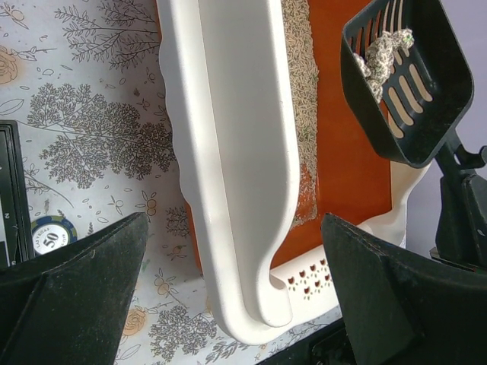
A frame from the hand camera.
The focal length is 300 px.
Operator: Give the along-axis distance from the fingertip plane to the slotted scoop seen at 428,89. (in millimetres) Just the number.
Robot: 126
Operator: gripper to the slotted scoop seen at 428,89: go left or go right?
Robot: right
